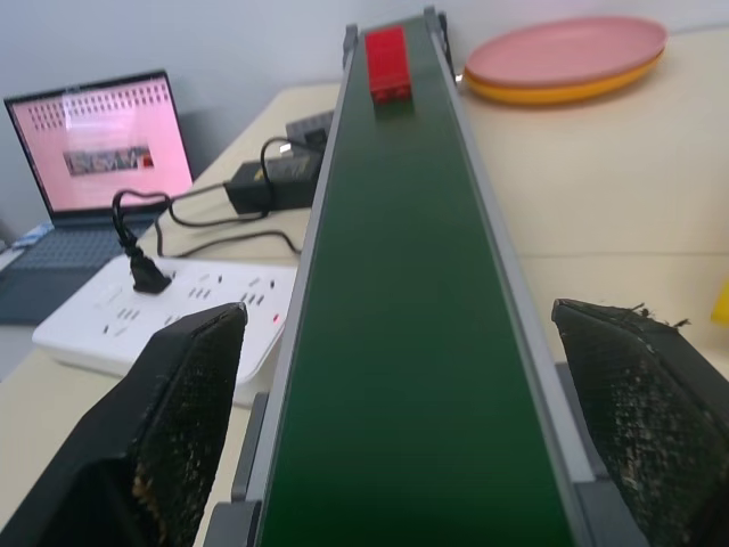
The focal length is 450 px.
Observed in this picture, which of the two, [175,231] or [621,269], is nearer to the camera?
[621,269]

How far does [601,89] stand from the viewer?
423mm

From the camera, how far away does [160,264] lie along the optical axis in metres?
0.337

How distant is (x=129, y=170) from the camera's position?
0.867m

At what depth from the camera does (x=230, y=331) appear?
0.091 meters

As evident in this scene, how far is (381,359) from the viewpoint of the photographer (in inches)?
6.33

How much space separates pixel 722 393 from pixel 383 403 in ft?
0.325

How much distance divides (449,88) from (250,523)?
0.342 m

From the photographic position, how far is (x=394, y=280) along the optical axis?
0.193m

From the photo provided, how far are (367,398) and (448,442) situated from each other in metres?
0.031

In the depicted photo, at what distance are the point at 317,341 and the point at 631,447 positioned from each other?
0.392ft

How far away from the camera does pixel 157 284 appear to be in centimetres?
30.6

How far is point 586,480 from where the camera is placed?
11.4 cm

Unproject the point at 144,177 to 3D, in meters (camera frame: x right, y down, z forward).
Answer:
(-0.426, -0.190, 0.866)

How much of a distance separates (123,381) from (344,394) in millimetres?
94

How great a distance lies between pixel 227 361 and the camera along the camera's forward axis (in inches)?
3.48

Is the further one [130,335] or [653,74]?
[653,74]

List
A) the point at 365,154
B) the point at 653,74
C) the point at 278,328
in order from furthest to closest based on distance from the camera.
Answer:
the point at 653,74
the point at 365,154
the point at 278,328

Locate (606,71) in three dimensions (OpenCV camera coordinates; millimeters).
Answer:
(227, -191, 416)

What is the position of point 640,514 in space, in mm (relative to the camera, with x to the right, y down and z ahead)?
(44, 38, 71)

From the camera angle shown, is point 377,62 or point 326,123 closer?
point 377,62

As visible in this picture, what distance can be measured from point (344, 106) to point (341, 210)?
0.177 metres

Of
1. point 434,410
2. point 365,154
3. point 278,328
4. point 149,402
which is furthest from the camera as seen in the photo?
point 365,154
